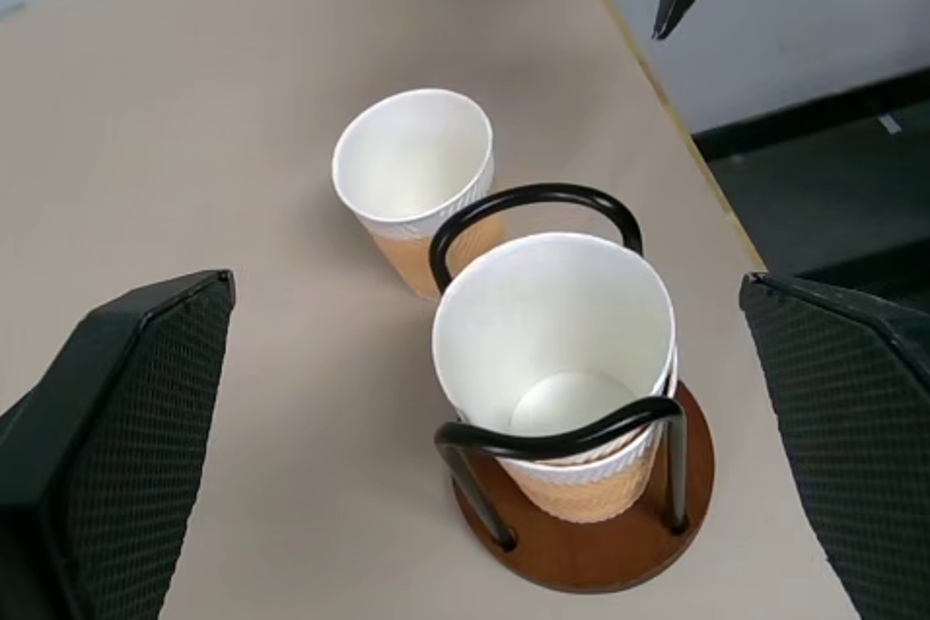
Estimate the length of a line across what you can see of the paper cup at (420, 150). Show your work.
Physical size ~ 7.7 cm
Opposite edges: (375, 242), (450, 92)
Size in pixels = sqrt((450 - 375)**2 + (242 - 92)**2) = 168 px
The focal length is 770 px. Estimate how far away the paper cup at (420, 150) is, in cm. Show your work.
Depth = focal length * physical size / size in pixels = 770 * 7.7 / 168 = 35.3 cm
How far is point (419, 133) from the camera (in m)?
0.364
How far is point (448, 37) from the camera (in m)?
0.489
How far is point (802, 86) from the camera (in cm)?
106.2
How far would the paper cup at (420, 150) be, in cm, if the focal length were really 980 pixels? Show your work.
Depth = focal length * physical size / size in pixels = 980 * 7.7 / 168 = 44.9 cm
